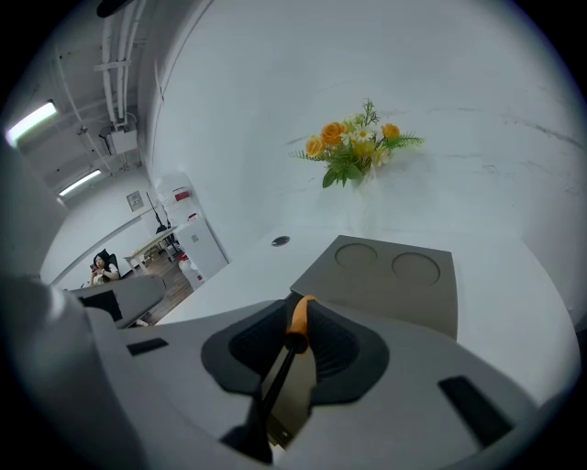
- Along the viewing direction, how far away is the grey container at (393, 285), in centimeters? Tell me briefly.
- Looking through the camera, the grey container at (393, 285) is about 16.5 cm away.
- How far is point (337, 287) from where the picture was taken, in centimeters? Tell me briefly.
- Relative to the camera, point (337, 287) sits at a depth of 19.3 cm.
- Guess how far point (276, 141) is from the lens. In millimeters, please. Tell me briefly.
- Along the camera's viewing axis, point (276, 141) is 400 mm out.
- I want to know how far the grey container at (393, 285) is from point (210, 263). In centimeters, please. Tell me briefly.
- Point (210, 263) lies at a distance from the grey container at (393, 285) of about 142.5 cm.
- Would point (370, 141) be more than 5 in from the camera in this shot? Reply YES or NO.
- YES
